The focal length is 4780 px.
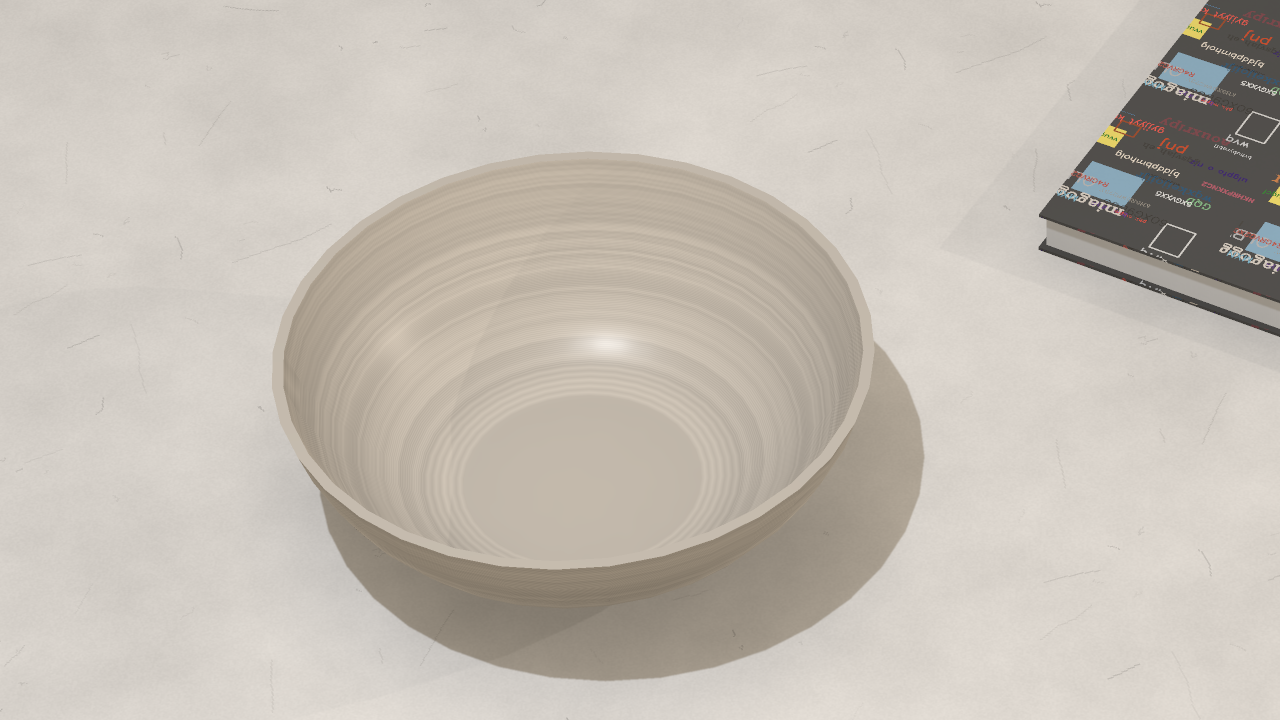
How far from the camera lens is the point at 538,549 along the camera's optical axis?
1.283 metres

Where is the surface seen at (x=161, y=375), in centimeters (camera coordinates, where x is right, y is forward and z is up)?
(-13.4, 134.4, -0.4)

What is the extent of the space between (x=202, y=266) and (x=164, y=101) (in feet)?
0.247

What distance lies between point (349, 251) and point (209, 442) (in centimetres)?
6.9

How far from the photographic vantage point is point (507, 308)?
4.368 ft

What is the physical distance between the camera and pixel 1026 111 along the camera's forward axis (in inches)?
55.44

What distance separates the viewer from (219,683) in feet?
4.128

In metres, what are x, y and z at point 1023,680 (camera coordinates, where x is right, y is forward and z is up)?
(0.100, 1.246, -0.083)

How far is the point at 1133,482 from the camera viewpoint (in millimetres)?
1296

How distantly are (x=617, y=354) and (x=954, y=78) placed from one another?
0.516 feet

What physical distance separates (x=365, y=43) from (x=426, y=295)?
0.482ft

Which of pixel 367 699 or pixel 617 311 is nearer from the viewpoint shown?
pixel 367 699

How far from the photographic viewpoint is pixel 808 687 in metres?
1.247

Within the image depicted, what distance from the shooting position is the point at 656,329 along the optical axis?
133.0cm

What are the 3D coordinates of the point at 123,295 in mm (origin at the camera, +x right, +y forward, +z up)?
(-148, 1369, 18)

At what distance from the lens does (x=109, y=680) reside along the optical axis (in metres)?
1.261

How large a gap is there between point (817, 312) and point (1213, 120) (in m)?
0.155

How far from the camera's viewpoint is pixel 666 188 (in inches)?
52.07

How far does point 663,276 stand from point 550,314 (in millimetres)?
33
